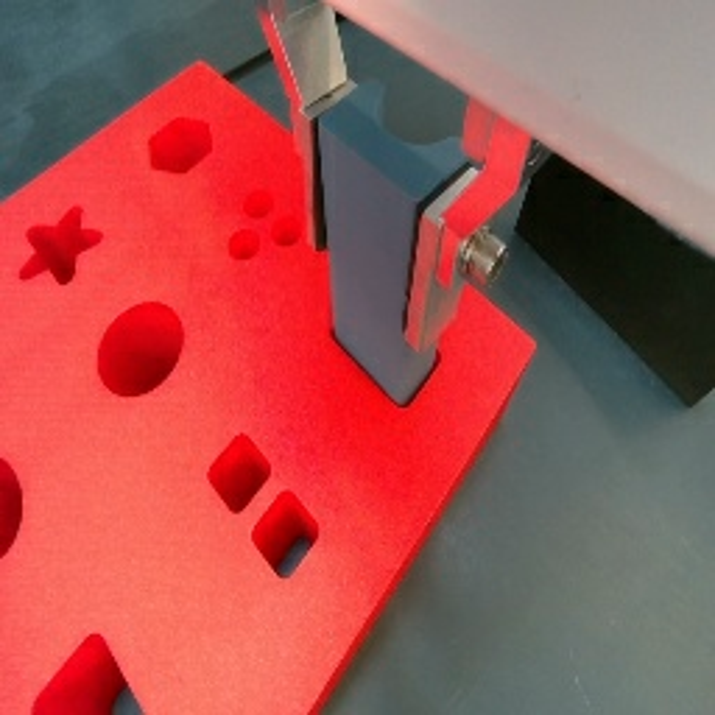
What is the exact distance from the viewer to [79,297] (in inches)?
7.56

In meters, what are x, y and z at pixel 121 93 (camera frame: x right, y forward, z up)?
(-0.156, 0.297, 0.137)

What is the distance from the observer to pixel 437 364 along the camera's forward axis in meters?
0.178

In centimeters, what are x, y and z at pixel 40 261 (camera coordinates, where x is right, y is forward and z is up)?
(-14.5, 20.3, 3.5)

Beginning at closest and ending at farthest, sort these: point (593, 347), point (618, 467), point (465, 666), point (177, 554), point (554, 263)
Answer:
1. point (177, 554)
2. point (465, 666)
3. point (618, 467)
4. point (593, 347)
5. point (554, 263)

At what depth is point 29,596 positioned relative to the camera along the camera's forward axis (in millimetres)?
144

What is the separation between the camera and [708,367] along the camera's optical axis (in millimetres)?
212

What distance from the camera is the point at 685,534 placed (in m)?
0.200

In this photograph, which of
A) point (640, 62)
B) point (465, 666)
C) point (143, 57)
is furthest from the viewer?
point (143, 57)

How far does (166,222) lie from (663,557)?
25.8 cm

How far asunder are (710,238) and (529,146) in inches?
1.41

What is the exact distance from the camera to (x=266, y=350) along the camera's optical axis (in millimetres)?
181

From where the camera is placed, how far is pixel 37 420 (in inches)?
6.64

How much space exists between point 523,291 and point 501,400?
0.335ft

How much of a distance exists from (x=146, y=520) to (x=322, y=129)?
4.55 inches

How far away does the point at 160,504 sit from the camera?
0.156 m

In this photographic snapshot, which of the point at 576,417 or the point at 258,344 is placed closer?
the point at 258,344

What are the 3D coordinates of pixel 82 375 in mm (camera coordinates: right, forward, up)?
(-109, 177, -5)

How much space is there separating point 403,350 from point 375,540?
1.97 inches

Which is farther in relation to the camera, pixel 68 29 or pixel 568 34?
pixel 68 29

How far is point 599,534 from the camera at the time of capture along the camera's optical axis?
0.200 metres

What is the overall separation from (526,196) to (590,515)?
5.50 inches

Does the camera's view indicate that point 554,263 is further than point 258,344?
Yes
